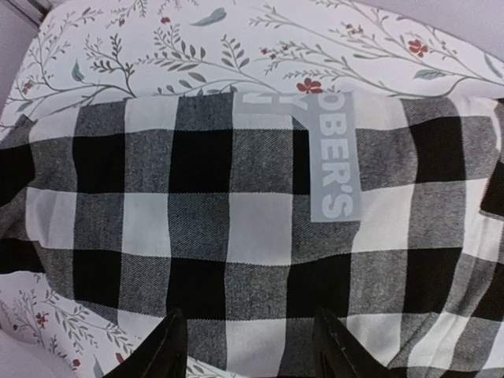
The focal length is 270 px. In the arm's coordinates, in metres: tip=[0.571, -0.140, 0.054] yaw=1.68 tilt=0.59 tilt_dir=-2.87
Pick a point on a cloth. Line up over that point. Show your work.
Cloth: pixel (154, 205)
Spot straight below the gripper: (260, 289)
Error right in the picture ≈ -0.063 m
Error up in the picture ≈ 0.048 m
Picture right, in the arm's axes = (cos(yaw), sin(yaw)) = (cos(1.68), sin(1.68)) = (-0.109, 0.994)
Picture up, in the arm's axes = (-sin(yaw), cos(yaw)) = (-0.994, -0.109)
Move = error right × picture right + error up × picture up = -0.063 × (-0.109, 0.994) + 0.048 × (-0.994, -0.109) = (-0.041, -0.068) m
New position = tip + move = (0.571, -0.140) + (-0.041, -0.068) = (0.530, -0.208) m
Length of the move = √((-0.041)² + (-0.068)²) = 0.079 m
Lined up to begin with (within 0.02 m)? 0.079 ≥ 0.02, so no
